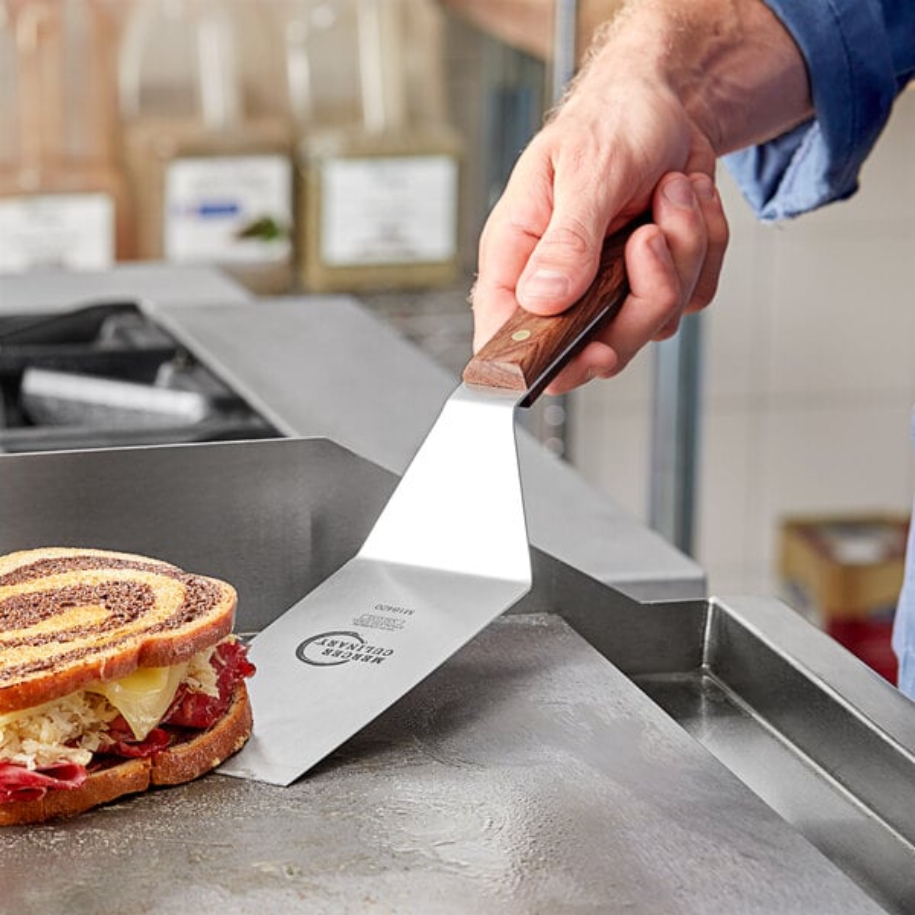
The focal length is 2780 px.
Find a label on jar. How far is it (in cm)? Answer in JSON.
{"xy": [389, 211], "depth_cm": 194.6}
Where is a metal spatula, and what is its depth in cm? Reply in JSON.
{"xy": [417, 555], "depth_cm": 106.3}
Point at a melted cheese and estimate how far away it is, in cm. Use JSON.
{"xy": [142, 696], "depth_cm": 100.2}
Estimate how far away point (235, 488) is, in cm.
109.5
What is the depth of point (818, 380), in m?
2.44
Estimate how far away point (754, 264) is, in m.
2.38
